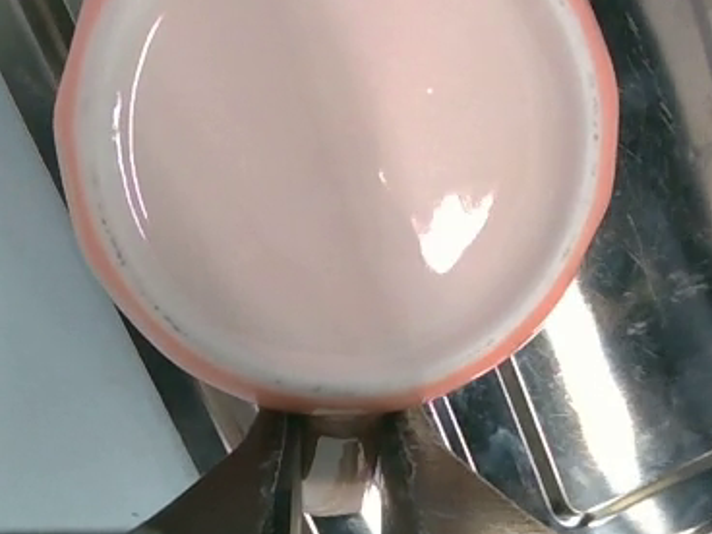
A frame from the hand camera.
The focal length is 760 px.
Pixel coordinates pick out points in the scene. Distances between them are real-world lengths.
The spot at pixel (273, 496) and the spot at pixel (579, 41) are 7.3 cm apart.
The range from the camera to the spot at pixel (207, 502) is 8.7 cm.
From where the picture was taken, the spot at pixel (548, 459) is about 21.4 cm away.
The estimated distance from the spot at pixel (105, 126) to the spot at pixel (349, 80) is 3.4 cm.
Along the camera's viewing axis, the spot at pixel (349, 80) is 10.4 cm out.
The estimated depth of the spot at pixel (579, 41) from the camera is 10.5 cm.
